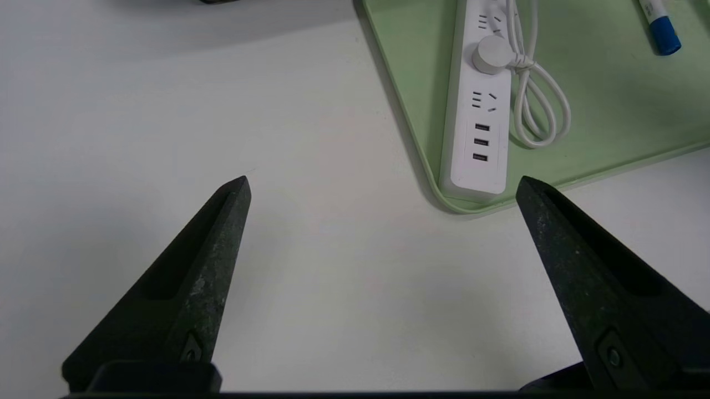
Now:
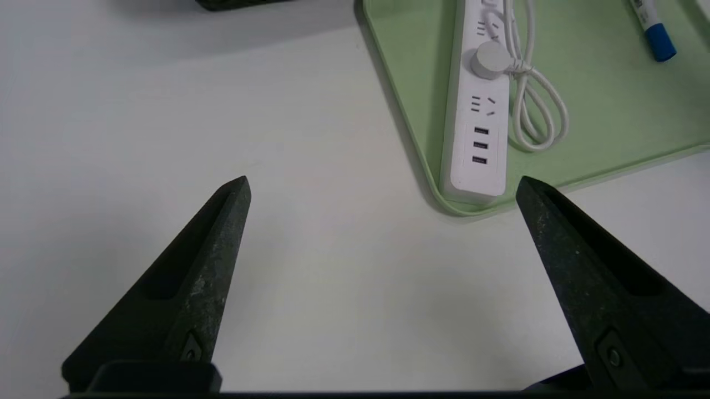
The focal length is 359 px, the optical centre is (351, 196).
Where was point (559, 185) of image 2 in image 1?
[559, 182]
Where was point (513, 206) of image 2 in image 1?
[514, 204]
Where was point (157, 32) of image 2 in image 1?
[152, 26]
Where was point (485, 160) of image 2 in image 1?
[485, 158]
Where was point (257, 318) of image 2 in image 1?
[256, 317]
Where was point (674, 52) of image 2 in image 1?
[679, 45]
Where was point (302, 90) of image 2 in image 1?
[301, 85]
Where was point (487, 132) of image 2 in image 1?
[488, 128]
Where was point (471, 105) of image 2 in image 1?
[472, 101]
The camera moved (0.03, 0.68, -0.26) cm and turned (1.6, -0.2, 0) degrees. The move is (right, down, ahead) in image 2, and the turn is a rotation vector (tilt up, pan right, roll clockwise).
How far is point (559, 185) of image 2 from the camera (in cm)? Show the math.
Same point in image 1: (559, 182)
Lens distortion: small
Without the rotation = (559, 182) rotated by (-1.6, 0.2, 0) degrees = (561, 192)
Disparity in y = 192 - 185 = 7 px, too small to triangulate
Depth by eye ≈ 34.0 cm
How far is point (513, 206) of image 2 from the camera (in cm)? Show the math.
Same point in image 1: (514, 204)
Lens distortion: small
Without the rotation = (514, 204) rotated by (-1.6, 0.2, 0) degrees = (516, 214)
Disparity in y = 214 - 206 = 8 px, too small to triangulate
Depth by eye ≈ 33.0 cm
